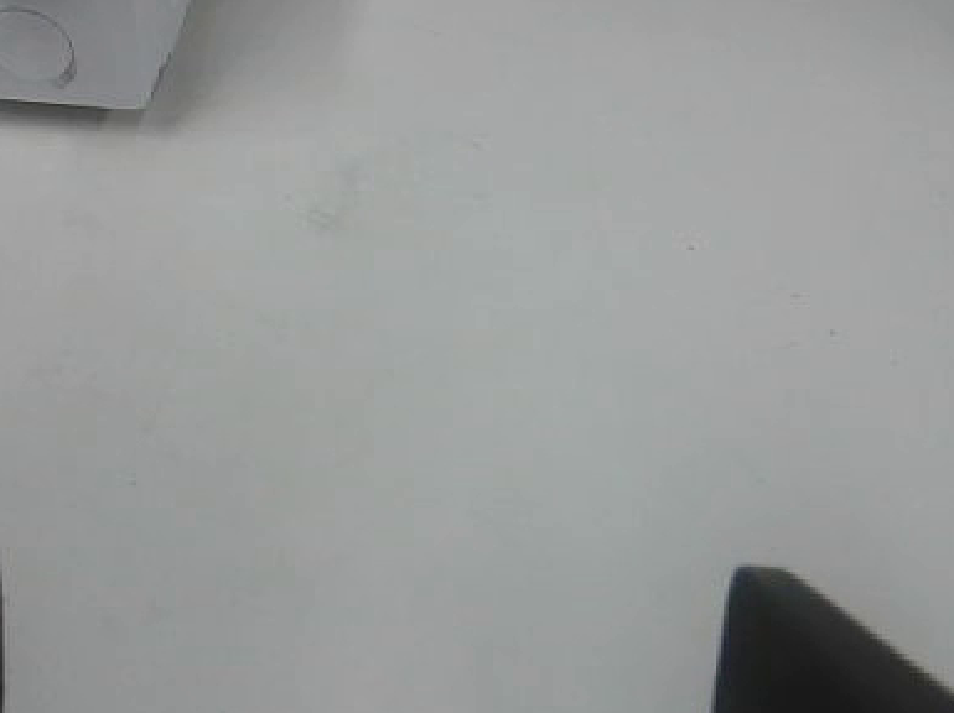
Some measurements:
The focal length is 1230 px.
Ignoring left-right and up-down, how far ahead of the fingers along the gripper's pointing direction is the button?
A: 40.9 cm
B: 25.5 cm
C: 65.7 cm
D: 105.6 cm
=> A
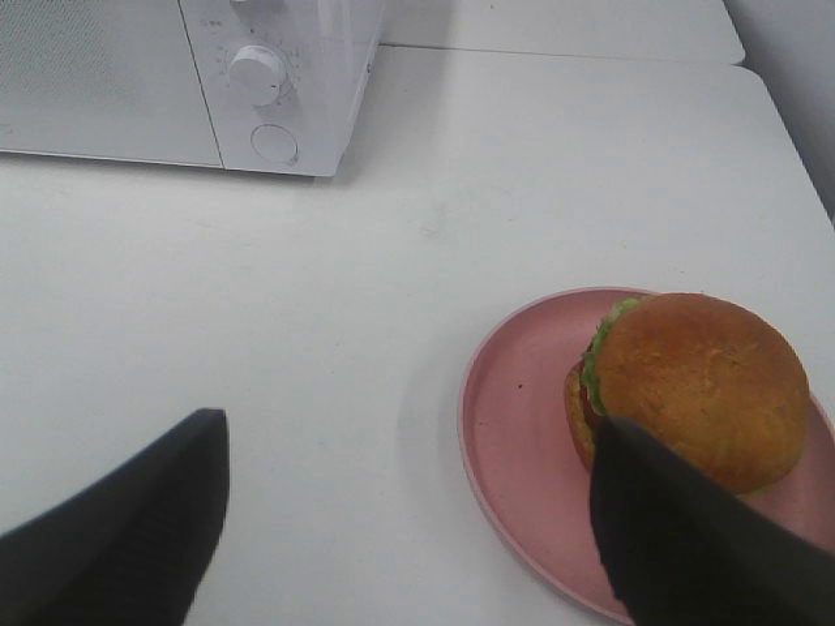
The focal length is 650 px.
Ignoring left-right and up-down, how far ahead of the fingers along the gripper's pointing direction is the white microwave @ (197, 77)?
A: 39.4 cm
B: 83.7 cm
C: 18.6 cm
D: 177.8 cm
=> A
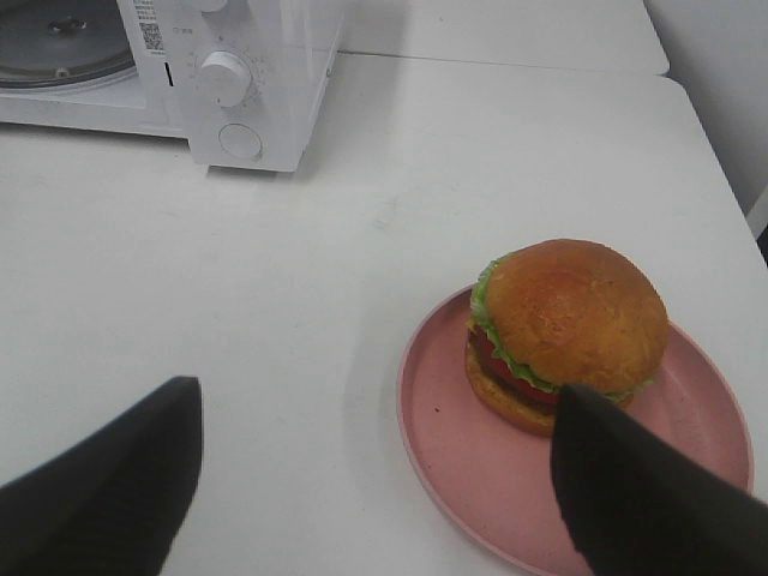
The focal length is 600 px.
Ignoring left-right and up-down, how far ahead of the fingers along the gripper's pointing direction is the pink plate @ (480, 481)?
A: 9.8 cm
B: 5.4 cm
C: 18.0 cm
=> C
